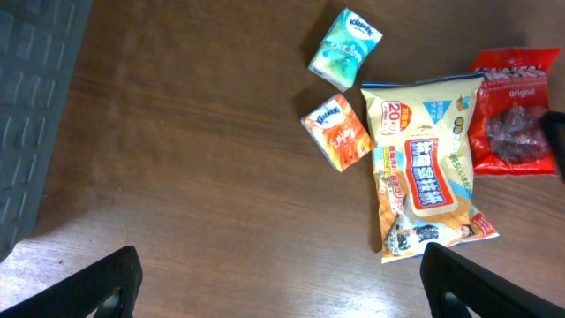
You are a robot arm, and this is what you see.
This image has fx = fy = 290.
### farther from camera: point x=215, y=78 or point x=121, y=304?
point x=215, y=78

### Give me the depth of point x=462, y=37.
35.8 cm

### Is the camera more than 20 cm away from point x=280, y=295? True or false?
true

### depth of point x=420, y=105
32.2 cm

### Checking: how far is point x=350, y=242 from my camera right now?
36.1 cm

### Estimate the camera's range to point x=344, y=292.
36.6 cm

